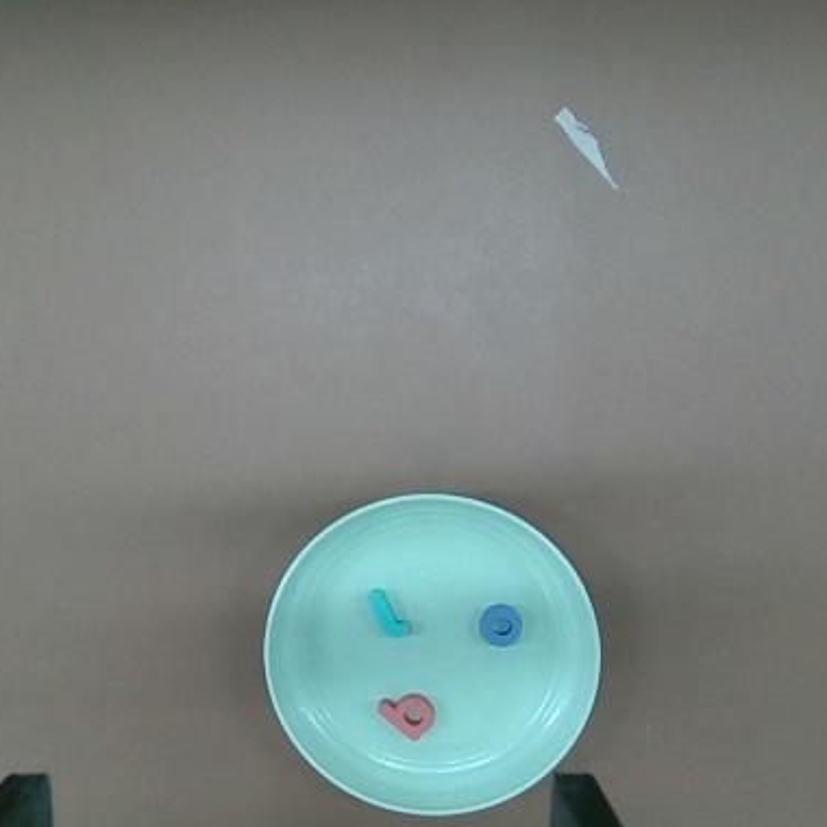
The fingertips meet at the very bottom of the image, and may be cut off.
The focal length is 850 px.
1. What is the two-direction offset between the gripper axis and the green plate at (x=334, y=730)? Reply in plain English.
In the end effector's frame, pointing the fingers straight at the green plate at (x=334, y=730) calls for a shift of 5 mm to the left and 128 mm down.
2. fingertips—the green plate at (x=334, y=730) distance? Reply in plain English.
The gap from the gripper tips to the green plate at (x=334, y=730) is around 371 mm.
